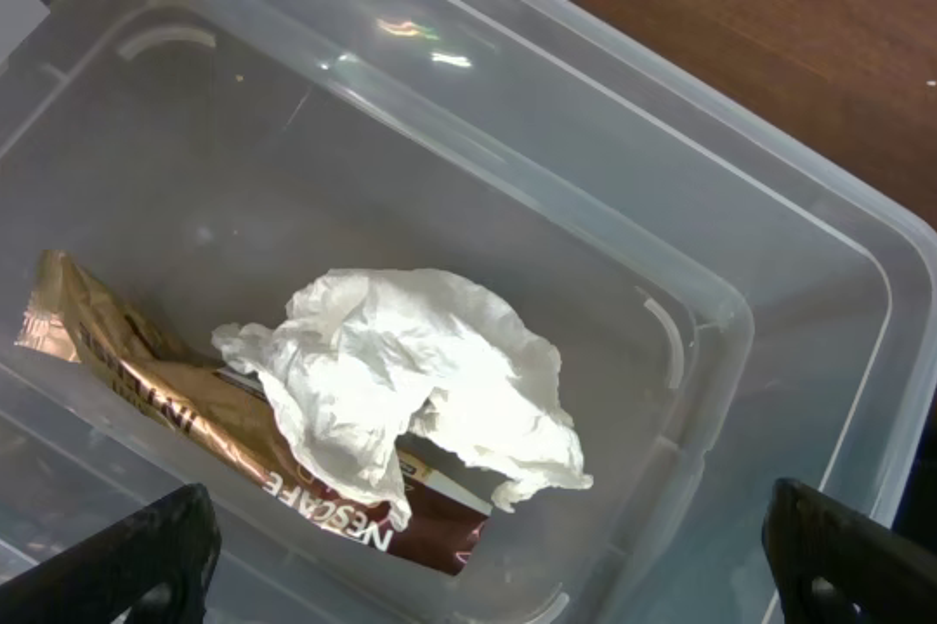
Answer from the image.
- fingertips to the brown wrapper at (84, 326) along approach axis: 3.7 in
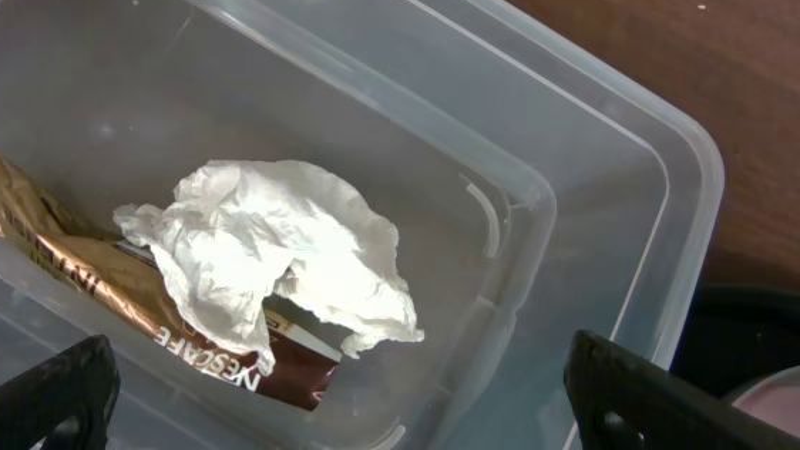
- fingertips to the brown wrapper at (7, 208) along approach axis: 3.7 in
